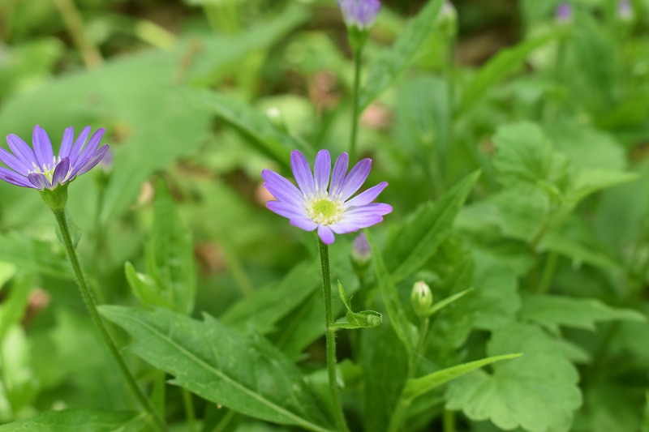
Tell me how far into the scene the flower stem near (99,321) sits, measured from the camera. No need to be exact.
267 mm
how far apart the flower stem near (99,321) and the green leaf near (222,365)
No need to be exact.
36 mm
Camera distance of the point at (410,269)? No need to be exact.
297 mm
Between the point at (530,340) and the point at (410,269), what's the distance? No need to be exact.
41 mm
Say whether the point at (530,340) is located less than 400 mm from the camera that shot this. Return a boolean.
true
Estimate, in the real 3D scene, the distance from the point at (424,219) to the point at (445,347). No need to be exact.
38 mm
